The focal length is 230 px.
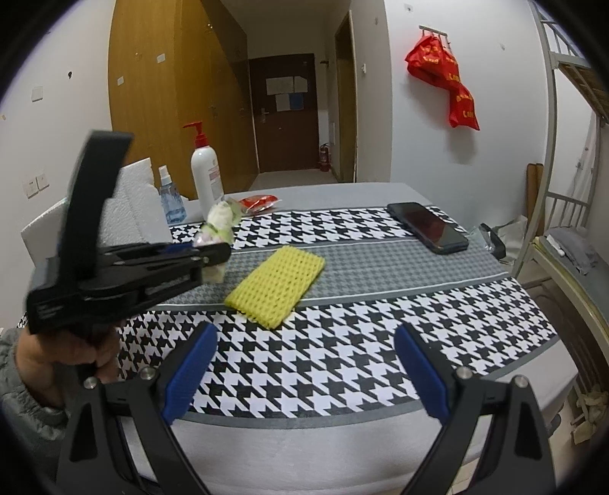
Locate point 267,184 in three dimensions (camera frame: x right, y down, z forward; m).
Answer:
(-0.539, -1.075, 3.207)

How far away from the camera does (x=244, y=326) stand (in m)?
0.222

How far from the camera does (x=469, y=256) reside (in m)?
0.290

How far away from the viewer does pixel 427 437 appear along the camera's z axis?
0.115 metres

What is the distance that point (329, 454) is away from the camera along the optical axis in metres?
0.117

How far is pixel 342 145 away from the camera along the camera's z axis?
2.586 meters

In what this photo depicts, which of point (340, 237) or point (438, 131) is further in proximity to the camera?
point (438, 131)

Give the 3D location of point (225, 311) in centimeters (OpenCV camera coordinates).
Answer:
(-8.7, 5.6, 23.9)

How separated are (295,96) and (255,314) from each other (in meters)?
3.922

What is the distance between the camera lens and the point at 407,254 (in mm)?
303

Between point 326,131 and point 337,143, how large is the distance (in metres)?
0.921

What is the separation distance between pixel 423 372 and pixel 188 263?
0.459ft

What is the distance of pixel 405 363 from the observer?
0.310 feet

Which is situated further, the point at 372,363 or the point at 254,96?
the point at 254,96

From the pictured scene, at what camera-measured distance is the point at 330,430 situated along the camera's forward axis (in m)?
0.133

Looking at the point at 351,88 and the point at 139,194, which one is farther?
the point at 351,88

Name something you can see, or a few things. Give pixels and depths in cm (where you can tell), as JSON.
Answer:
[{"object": "houndstooth cloth", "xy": [305, 361], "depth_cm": 18.6}, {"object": "dark phone", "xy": [428, 226], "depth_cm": 34.3}, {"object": "white pump bottle", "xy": [205, 179], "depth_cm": 38.6}, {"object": "small blue spray bottle", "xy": [169, 198], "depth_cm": 43.1}, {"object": "red snack packet", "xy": [258, 202], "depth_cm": 43.4}, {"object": "yellow foam net sleeve", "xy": [278, 283]}]

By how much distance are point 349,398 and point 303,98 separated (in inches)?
157.53
